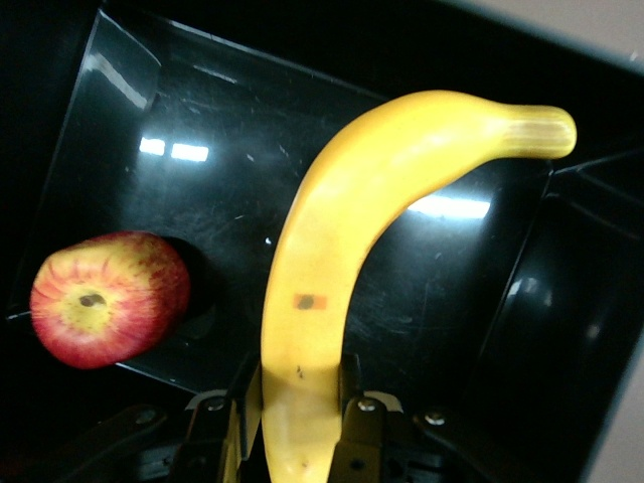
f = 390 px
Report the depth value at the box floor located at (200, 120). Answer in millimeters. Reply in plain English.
It's 240 mm away.
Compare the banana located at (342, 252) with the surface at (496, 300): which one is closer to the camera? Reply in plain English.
That would be the banana located at (342, 252).
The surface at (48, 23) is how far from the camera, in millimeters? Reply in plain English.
I'd say 211 mm.
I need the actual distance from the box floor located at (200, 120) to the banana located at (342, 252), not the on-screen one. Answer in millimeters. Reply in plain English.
I'd say 157 mm.
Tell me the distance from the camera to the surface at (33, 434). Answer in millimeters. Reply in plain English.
Its depth is about 195 mm.
